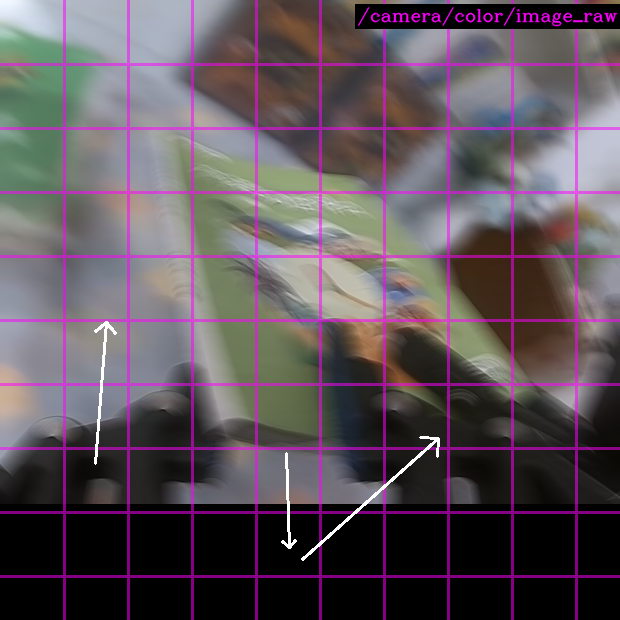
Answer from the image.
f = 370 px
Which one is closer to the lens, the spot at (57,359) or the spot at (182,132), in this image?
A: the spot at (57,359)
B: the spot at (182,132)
A
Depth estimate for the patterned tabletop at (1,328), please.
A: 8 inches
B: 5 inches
A
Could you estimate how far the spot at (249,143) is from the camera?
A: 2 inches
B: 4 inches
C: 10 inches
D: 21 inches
D
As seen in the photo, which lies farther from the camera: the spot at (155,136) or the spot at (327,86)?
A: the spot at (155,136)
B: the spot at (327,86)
B
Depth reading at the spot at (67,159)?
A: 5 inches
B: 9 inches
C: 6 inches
B
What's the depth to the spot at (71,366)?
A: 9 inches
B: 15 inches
A
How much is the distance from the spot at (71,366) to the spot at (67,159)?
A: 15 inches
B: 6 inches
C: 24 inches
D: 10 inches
B
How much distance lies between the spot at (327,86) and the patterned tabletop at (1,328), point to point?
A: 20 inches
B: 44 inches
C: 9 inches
A
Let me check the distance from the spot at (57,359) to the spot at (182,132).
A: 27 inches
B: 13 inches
B
